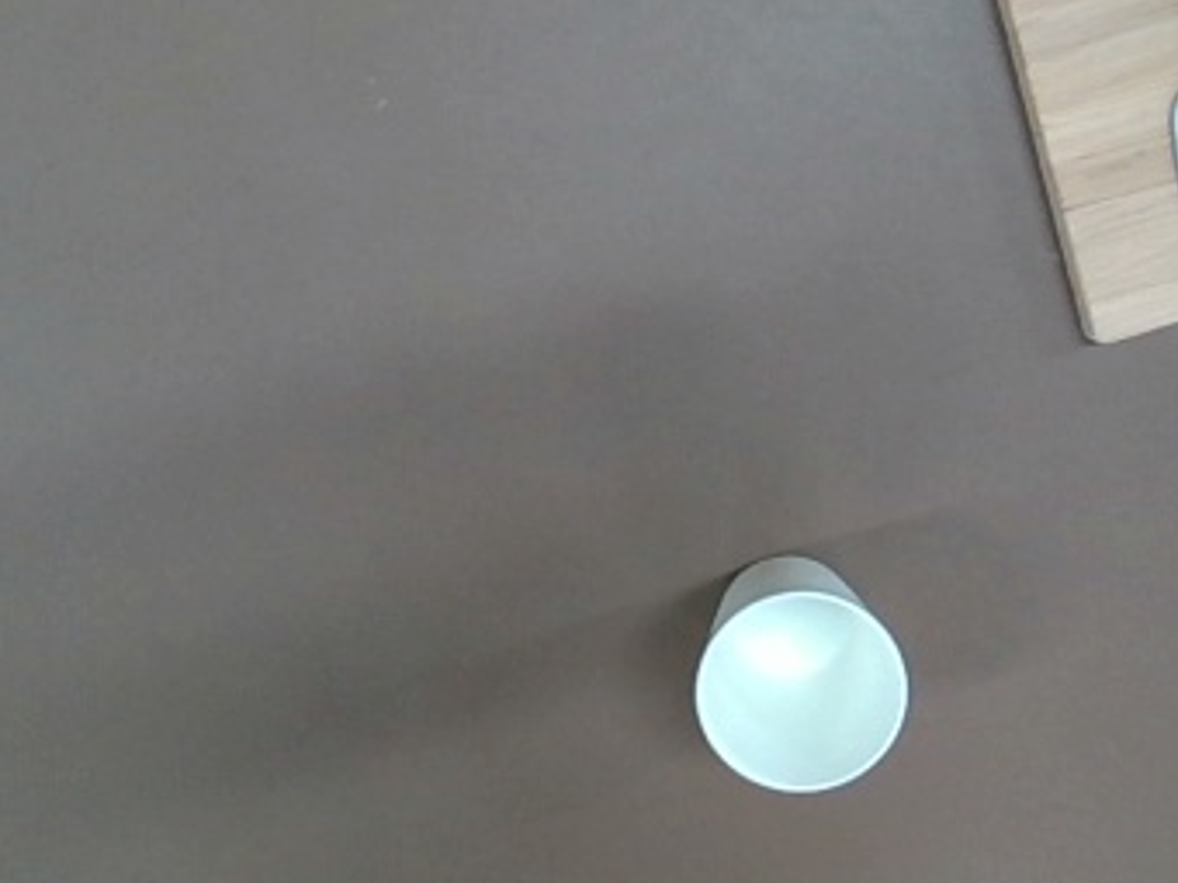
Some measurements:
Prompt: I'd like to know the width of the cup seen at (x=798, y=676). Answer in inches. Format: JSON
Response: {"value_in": 3.3}

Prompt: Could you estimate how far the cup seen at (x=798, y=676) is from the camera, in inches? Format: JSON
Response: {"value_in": 21.5}

